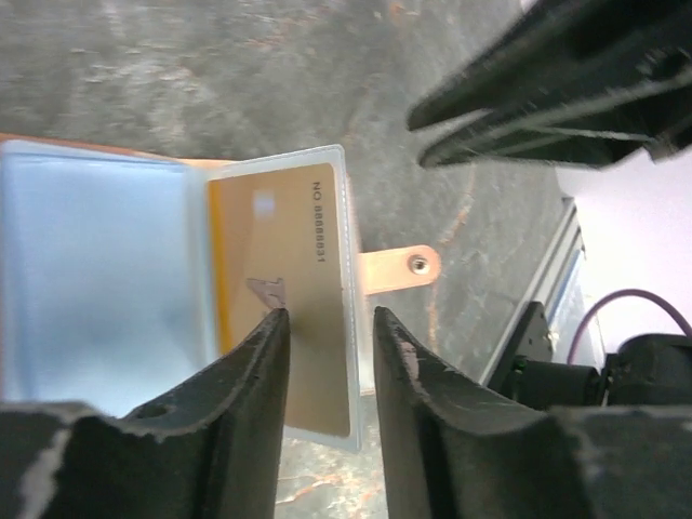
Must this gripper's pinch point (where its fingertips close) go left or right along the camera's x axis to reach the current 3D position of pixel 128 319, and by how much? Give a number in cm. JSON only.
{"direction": "left", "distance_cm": 6.2}

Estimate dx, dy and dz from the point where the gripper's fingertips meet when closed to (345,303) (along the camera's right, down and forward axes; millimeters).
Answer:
(5, -6, -5)

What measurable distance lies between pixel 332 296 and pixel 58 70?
11.1 cm

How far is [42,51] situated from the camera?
0.14m

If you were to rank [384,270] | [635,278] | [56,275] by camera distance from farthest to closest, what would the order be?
[635,278] > [384,270] > [56,275]

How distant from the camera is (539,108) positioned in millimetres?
154

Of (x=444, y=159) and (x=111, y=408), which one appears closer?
(x=111, y=408)

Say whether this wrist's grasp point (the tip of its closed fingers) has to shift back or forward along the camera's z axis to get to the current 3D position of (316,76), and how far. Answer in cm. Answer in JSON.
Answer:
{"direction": "forward", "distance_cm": 8.6}

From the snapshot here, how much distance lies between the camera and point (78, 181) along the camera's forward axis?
0.13 meters

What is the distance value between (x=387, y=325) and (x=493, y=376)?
290 millimetres

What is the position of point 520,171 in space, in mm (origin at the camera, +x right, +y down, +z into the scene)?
(169, -85, 456)

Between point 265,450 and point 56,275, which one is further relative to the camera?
point 56,275

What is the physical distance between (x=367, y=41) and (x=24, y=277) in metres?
0.22

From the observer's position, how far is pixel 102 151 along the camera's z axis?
151mm

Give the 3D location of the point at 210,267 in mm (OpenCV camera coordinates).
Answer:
(-49, 3, 167)

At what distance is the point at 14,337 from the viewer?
0.12 m

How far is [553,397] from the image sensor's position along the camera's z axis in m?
0.36

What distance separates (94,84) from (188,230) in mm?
56

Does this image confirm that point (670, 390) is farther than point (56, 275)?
Yes

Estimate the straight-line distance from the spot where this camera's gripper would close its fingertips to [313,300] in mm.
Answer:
8

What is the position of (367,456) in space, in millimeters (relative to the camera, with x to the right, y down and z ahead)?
(11, 107, 254)

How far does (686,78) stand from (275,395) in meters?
0.14

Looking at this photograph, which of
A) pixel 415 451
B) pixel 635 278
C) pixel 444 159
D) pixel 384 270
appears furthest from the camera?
pixel 635 278

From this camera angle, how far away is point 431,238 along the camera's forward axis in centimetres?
31.9

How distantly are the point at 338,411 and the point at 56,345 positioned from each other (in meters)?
0.09

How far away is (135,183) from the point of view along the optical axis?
0.15 meters

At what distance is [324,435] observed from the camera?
0.15 m
